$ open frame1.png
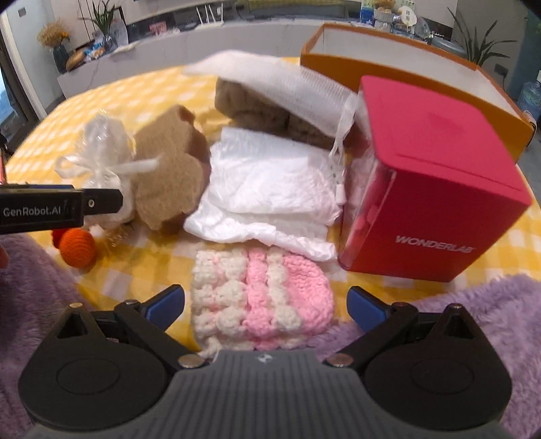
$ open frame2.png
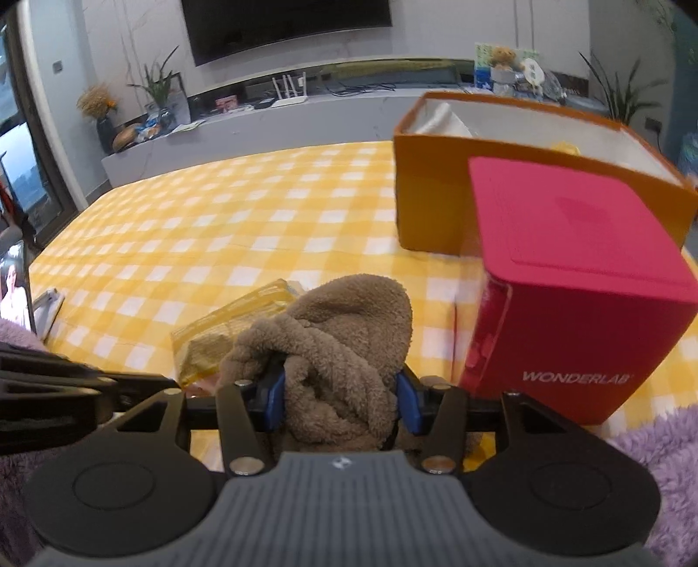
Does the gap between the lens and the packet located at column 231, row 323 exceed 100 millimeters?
Yes.
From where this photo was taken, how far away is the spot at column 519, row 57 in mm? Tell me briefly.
I'd estimate 1242 millimeters.
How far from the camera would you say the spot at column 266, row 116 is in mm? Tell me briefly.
It's 1613 millimeters away.
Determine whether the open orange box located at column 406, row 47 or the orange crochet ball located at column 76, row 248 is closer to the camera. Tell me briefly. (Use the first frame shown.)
The closer one is the orange crochet ball.
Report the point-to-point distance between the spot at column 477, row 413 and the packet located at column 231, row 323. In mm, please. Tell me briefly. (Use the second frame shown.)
~179 millimeters
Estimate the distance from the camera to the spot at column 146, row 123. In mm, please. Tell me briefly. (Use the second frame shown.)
I'd say 1837 millimeters.
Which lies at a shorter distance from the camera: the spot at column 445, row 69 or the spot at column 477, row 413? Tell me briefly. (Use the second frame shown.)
Going with the spot at column 477, row 413.
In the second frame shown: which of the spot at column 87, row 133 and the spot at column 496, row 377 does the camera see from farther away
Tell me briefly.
The spot at column 87, row 133, I'd say.
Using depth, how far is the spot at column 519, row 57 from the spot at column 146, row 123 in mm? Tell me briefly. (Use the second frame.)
Just about 2496 millimeters.
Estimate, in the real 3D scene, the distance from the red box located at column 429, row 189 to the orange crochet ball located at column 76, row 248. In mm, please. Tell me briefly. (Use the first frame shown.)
Just about 300 millimeters.
